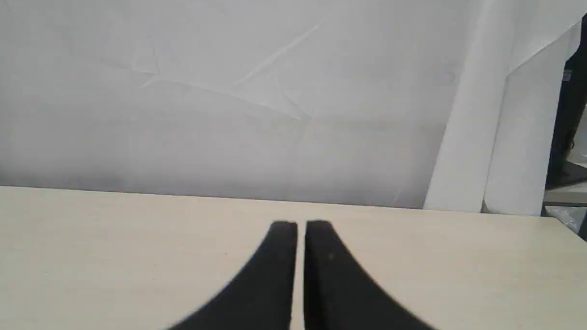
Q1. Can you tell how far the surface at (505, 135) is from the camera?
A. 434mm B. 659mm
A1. B. 659mm

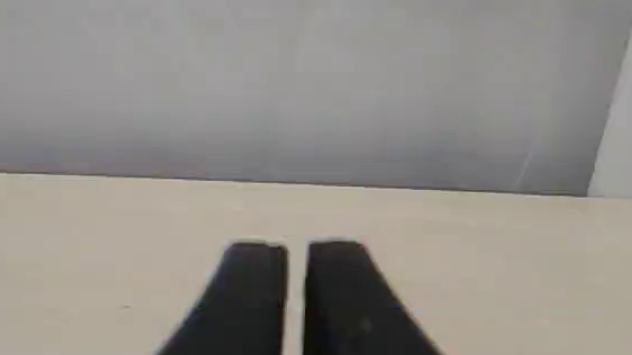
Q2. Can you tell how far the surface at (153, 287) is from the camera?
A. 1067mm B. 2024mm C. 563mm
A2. C. 563mm

